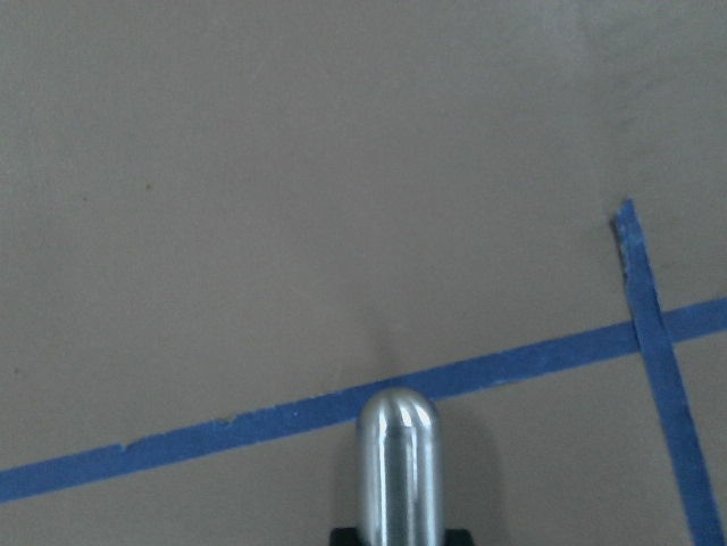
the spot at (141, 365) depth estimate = 6.7 inches
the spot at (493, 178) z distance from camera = 6.8 inches
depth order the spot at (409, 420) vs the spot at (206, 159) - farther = The spot at (206, 159)
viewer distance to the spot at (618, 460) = 6.5 inches
